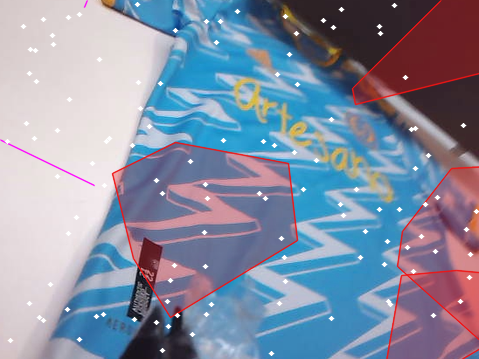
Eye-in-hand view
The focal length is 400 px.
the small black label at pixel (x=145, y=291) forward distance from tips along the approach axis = 11.3 centimeters.
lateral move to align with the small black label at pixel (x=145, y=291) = 3.0 centimeters to the left.
